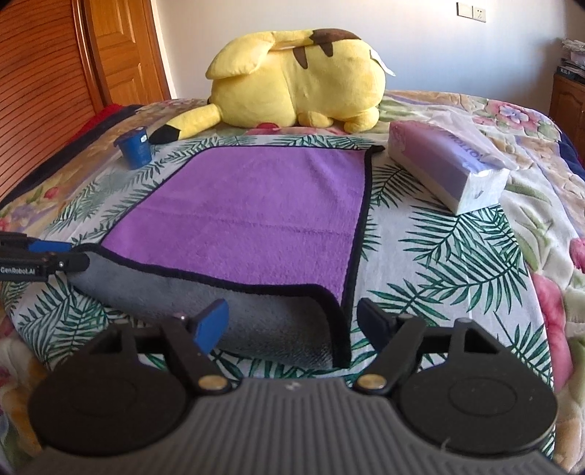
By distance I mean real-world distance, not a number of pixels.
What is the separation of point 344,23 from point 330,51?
998 mm

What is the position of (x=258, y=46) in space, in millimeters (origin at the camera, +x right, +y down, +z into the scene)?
(-71, -381, 431)

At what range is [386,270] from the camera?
8.18 inches

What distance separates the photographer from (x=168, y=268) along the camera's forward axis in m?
0.220

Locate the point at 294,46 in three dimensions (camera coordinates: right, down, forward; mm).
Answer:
(1, -390, 445)

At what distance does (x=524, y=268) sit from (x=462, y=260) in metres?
0.074

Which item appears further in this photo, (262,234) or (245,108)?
(245,108)

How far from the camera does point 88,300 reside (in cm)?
20.4

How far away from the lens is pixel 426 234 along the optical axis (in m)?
0.233

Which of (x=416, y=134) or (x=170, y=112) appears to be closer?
(x=416, y=134)

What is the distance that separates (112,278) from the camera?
206 millimetres

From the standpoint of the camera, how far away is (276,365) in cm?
15.8

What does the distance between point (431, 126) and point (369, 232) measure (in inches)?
6.81

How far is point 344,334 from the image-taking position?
13.8cm

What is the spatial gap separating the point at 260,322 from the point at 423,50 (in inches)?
58.80

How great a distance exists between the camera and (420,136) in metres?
0.274

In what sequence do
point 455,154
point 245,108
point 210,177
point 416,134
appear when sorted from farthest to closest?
point 245,108 → point 210,177 → point 416,134 → point 455,154

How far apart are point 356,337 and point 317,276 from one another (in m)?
0.058

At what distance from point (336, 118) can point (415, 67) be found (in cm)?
104.8

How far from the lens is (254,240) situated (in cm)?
24.1

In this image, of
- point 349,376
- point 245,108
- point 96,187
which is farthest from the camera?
point 245,108

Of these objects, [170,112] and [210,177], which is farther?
[170,112]

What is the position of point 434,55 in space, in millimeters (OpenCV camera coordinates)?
(722, -949, 1010)
